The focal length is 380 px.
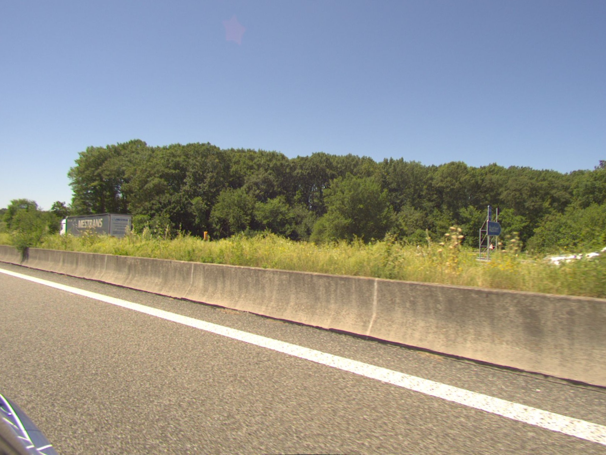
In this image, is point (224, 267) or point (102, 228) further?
point (102, 228)

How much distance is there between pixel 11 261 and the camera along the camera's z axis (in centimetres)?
1767

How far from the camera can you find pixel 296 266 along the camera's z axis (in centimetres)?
655

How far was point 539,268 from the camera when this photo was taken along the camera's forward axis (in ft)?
17.2

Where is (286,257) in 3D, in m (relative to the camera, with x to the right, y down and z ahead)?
(-0.29, 0.53, 6.95)

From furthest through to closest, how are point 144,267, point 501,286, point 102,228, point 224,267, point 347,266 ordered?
point 102,228
point 144,267
point 224,267
point 347,266
point 501,286

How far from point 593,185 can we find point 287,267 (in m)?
71.4

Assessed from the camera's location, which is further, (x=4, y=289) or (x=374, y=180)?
(x=374, y=180)

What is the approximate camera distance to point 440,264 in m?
5.46

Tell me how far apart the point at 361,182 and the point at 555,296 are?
47.2 metres

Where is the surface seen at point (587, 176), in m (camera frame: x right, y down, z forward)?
(48.47, -8.51, 62.99)

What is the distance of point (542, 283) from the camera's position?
425 cm

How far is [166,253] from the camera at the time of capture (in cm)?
935

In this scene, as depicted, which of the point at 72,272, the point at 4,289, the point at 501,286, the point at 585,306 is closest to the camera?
the point at 585,306

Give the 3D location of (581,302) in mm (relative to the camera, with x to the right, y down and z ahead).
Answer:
(2713, 711, 3611)

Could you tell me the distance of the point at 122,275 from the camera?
1016cm

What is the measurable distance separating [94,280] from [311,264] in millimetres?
7521

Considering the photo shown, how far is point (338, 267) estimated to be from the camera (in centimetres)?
641

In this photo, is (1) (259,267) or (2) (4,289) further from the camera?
(2) (4,289)

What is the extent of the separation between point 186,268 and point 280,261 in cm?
218

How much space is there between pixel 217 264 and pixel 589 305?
6123mm

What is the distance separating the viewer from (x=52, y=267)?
13.8 m

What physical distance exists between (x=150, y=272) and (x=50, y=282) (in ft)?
14.4
